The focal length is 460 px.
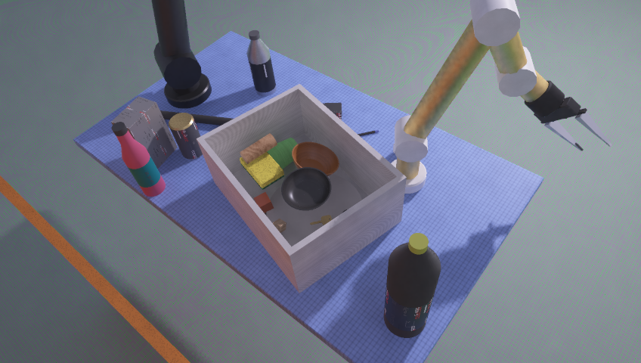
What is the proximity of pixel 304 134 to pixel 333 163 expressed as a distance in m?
0.209

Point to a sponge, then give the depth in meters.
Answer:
(264, 170), 1.103 meters

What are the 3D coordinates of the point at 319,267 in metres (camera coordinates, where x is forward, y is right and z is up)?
(0.988, -0.002, -0.185)

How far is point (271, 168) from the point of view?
3.630 ft

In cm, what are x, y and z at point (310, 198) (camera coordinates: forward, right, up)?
(103.9, -2.3, -3.8)

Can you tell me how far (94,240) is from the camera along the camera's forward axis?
6.699ft

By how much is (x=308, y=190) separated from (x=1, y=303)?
5.261ft

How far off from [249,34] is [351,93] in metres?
0.344

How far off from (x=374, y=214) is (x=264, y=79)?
605 mm

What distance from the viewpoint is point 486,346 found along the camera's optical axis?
5.369 feet

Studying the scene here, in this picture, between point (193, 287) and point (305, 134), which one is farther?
point (193, 287)

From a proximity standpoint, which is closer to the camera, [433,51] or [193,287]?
[193,287]

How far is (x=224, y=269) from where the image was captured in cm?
190.5

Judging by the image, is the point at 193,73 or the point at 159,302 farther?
the point at 159,302

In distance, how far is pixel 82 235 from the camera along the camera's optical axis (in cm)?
206.4

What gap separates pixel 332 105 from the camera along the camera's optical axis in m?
1.317

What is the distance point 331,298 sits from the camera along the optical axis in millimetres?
998

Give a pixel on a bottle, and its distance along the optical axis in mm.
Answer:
(139, 162), 1107 mm

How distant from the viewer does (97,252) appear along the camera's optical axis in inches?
78.90
